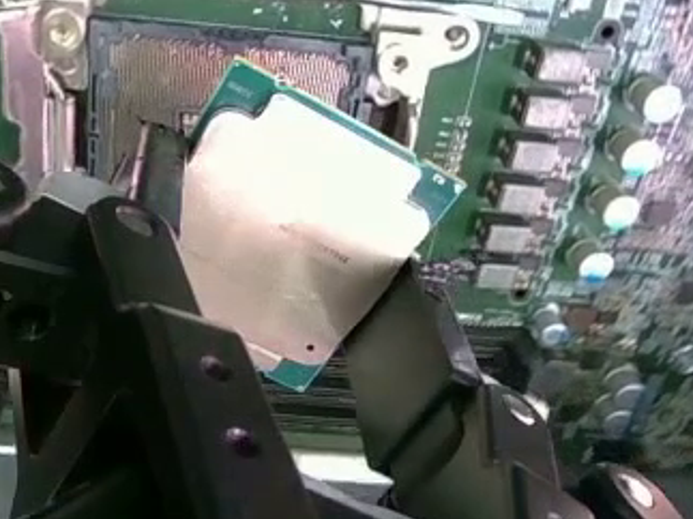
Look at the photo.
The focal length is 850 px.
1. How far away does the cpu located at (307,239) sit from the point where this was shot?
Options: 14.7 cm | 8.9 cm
14.7 cm
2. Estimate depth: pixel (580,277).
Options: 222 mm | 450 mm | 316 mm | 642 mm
222 mm
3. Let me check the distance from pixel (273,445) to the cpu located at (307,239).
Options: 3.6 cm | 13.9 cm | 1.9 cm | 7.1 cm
7.1 cm
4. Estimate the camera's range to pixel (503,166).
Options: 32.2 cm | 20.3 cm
20.3 cm
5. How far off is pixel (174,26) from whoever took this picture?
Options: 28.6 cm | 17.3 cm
17.3 cm
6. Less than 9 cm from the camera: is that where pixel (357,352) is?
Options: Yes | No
No
